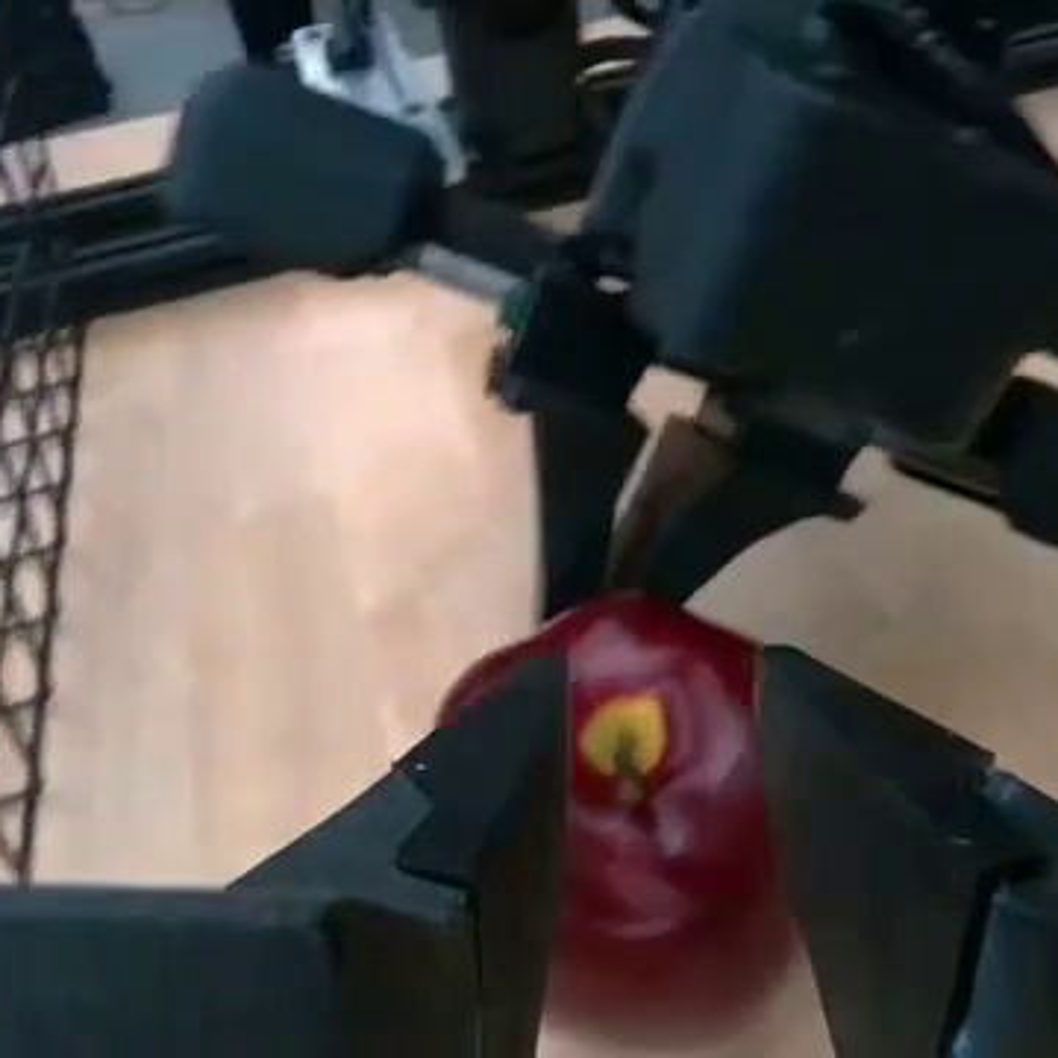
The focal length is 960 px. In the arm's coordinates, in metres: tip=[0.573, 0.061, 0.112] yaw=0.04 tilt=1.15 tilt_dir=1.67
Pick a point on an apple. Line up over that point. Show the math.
Apple: pixel (648, 780)
Spot straight below the gripper: (676, 762)
Error right in the image ≈ -0.004 m
Error up in the image ≈ -0.002 m
Image right, in the arm's axes = (cos(yaw), sin(yaw)) = (cos(0.04), sin(0.04)) = (0.999, 0.040)
Image up, in the arm's axes = (-sin(yaw), cos(yaw)) = (-0.040, 0.999)
Move = error right × image right + error up × image up = -0.004 × (0.999, 0.040) + (-0.002) × (-0.040, 0.999) = (-0.004, -0.002) m
Target = tip + move = (0.573, 0.061) + (-0.004, -0.002) = (0.569, 0.059) m
Distance to move = √((-0.004)² + (-0.002)²) = 0.004 m
Lined up before the move (within 0.02 m)? 0.004 < 0.02, so yes
